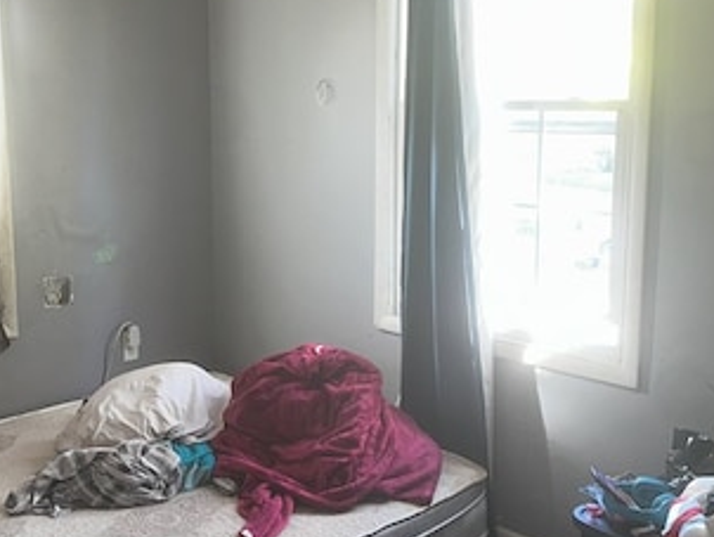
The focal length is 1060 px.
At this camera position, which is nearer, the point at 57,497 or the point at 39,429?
the point at 57,497

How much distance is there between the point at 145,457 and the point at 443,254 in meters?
1.09

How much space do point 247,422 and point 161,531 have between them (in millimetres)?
520

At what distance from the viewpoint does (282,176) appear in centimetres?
392

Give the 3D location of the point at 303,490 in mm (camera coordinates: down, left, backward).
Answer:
(631, 153, -2996)

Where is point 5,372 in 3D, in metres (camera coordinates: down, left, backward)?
(0.37, 1.25, -3.69)

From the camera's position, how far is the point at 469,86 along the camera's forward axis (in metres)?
3.22

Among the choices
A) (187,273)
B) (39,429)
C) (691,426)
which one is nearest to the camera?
(691,426)

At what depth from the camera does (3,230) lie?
3609 mm

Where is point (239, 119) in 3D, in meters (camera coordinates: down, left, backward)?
(-0.58, 0.45, -4.06)

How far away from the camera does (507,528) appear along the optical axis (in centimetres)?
341

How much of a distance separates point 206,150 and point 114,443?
1463 mm

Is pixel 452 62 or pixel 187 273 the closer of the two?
pixel 452 62

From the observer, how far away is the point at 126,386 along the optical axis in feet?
10.6

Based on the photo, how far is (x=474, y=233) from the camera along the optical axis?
3.27m

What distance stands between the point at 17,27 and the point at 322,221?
1258 millimetres

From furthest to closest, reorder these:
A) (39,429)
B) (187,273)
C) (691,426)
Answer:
(187,273) → (39,429) → (691,426)

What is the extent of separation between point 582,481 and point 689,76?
47.3 inches

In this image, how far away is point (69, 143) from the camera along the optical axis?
3.75 metres

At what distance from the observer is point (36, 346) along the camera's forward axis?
376cm

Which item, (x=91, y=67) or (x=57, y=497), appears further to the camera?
(x=91, y=67)

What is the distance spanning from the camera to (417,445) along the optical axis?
127 inches

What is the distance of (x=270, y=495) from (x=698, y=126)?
1.51 metres
